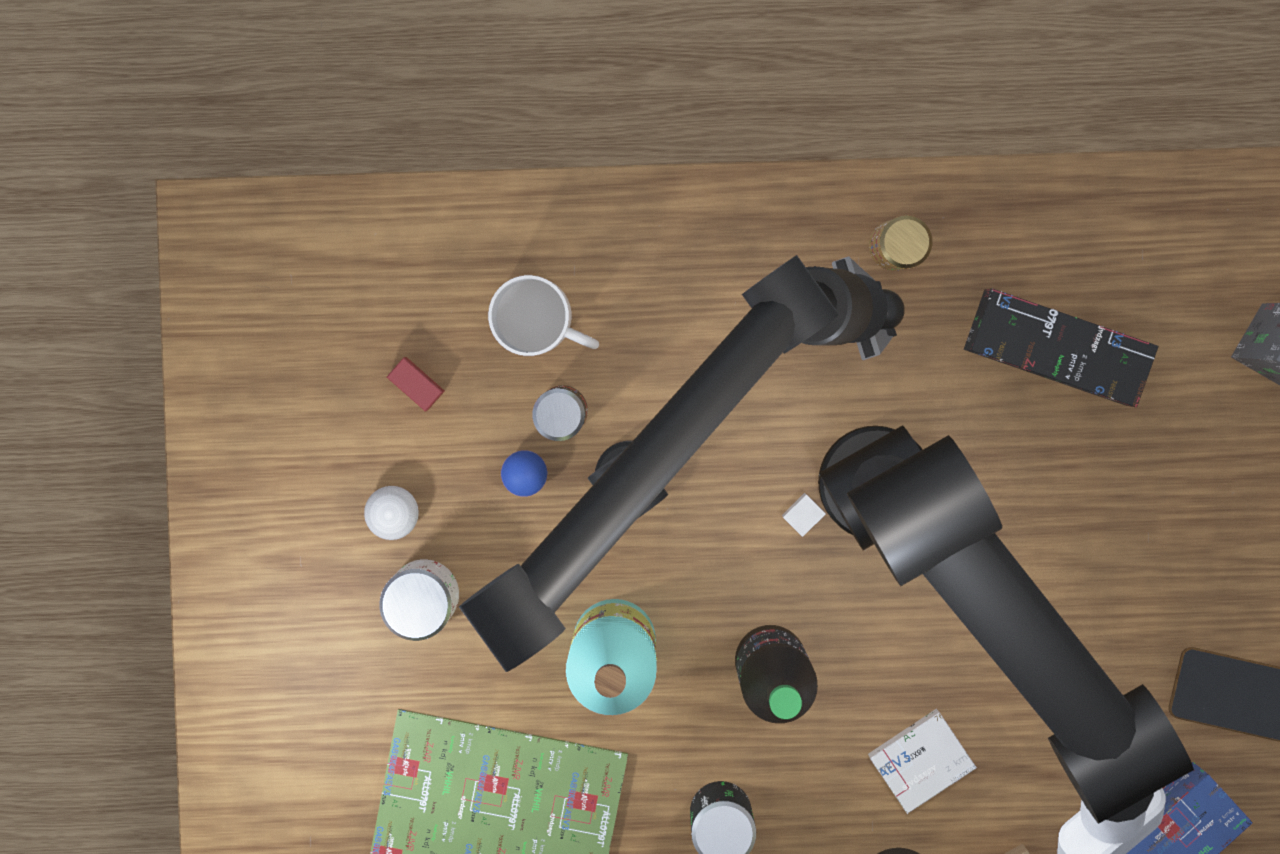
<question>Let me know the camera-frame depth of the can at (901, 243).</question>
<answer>2.54 m</answer>
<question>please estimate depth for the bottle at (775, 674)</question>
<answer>2.46 m</answer>
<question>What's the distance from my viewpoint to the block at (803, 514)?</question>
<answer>2.65 m</answer>
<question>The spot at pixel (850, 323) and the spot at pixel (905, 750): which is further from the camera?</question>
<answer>the spot at pixel (905, 750)</answer>
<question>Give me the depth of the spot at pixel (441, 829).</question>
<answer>2.69 m</answer>
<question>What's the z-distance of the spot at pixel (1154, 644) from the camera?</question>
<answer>2.69 m</answer>
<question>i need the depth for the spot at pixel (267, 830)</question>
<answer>2.70 m</answer>
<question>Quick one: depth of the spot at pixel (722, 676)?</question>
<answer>2.69 m</answer>
